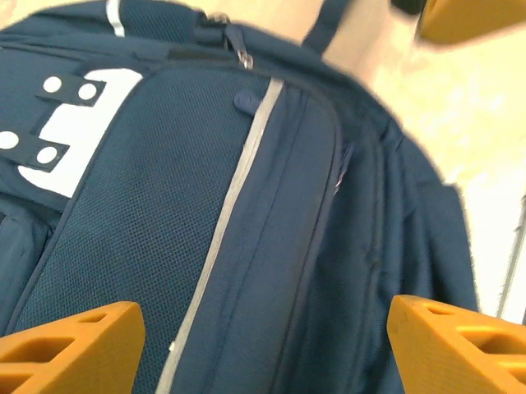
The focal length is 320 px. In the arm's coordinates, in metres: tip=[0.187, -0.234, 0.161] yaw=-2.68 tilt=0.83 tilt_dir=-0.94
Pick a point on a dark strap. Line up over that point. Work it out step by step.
Dark strap: at (318, 38)
Where the gripper would land: (291, 316)
Error right in the image ≈ 0.025 m
Error up in the image ≈ 0.236 m
Image right, in the arm's axes = (cos(yaw), sin(yaw)) = (cos(-2.68), sin(-2.68)) = (-0.895, -0.445)
Image up, in the arm's axes = (-sin(yaw), cos(yaw)) = (0.445, -0.895)
Move = error right · image right + error up · image up = 0.025 · (-0.895, -0.445) + 0.236 · (0.445, -0.895) = (0.083, -0.222) m
Goal = tip + move = (0.187, -0.234) + (0.083, -0.222) = (0.270, -0.456) m
Distance to move = √(0.083² + (-0.222)²) = 0.237 m
Already lined up (within 0.02 m)? 0.237 ≥ 0.02, so no
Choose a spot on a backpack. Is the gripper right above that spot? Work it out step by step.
Backpack: at (198, 172)
Where the gripper would land: (291, 316)
Error right in the image ≈ -0.052 m
Error up in the image ≈ 0.079 m
Image right, in the arm's axes = (cos(yaw), sin(yaw)) = (cos(-2.68), sin(-2.68)) = (-0.895, -0.445)
Image up, in the arm's axes = (-sin(yaw), cos(yaw)) = (0.445, -0.895)
Move = error right · image right + error up · image up = -0.052 · (-0.895, -0.445) + 0.079 · (0.445, -0.895) = (0.082, -0.048) m
Goal = tip + move = (0.187, -0.234) + (0.082, -0.048) = (0.269, -0.282) m
Distance to move = √(0.082² + (-0.048)²) = 0.095 m
Lined up (within 0.02 m)? 0.095 ≥ 0.02, so no
